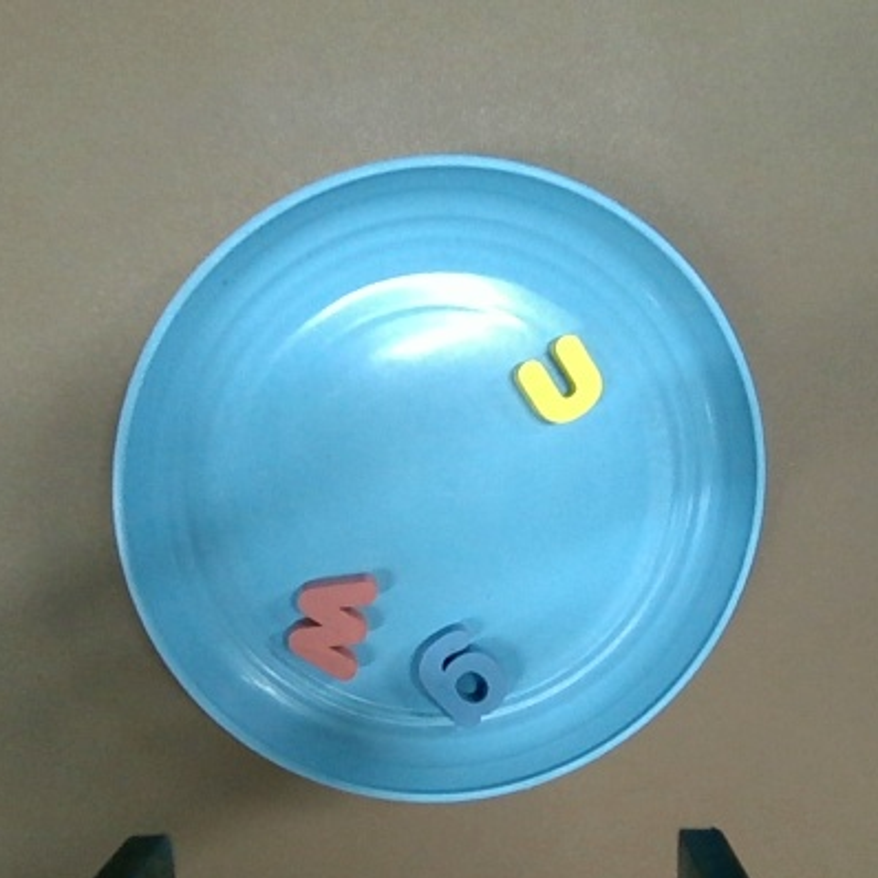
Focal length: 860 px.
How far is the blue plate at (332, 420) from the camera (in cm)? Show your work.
Actual size ≈ 19.4 cm
Edges: (115, 478), (764, 478)
Size in pixels = 764 − 115 = 649 px
Depth = focal length × actual size / size in pixels = 860 × 19.4 / 649 = 25.7 cm
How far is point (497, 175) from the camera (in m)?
0.24
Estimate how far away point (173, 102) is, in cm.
24.2
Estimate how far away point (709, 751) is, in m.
0.32
